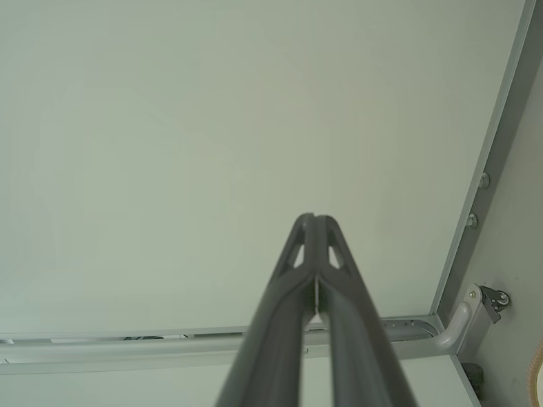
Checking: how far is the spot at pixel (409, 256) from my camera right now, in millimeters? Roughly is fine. 798 millimeters.
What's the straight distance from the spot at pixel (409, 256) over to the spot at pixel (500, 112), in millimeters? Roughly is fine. 378 millimeters.
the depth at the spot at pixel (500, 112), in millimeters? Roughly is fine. 605 millimeters.
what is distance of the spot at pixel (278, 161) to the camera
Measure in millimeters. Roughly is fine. 670 millimeters.
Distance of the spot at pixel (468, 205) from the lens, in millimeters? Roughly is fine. 718 millimeters.
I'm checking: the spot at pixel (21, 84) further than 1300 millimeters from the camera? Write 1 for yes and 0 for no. 0
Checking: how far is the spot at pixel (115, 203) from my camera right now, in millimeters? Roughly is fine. 704 millimeters.
